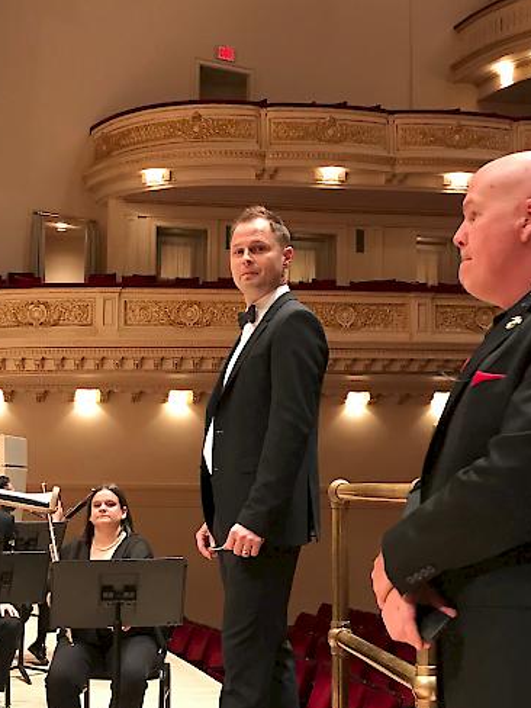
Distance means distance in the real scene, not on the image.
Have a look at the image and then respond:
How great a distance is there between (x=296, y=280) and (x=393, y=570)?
13.7 meters

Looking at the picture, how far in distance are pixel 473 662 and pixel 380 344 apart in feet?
37.3

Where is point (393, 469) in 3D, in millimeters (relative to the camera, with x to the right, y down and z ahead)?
(1649, 1486, 13326)

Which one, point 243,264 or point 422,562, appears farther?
point 243,264

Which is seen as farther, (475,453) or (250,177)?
(250,177)

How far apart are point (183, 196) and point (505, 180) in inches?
516

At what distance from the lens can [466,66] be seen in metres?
15.5

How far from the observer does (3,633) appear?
617cm

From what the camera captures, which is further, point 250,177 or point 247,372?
point 250,177

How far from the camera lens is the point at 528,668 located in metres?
1.28

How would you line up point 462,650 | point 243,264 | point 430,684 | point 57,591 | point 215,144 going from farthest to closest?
point 215,144
point 57,591
point 243,264
point 430,684
point 462,650

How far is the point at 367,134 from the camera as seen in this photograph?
13887 mm

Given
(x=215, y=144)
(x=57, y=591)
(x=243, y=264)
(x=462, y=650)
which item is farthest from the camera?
(x=215, y=144)

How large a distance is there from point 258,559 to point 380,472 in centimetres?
1103

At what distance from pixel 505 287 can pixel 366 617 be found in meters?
8.27

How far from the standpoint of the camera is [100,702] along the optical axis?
6203 mm

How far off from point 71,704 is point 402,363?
8.86m

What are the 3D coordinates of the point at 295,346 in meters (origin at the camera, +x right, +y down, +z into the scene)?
(0.07, -0.02, 2.48)

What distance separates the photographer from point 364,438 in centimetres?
1333

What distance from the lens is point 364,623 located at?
8.99 meters

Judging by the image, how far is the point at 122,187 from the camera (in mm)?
13810

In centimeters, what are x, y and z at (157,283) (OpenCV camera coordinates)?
(-131, -85, 1262)

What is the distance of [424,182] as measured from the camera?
46.4 feet
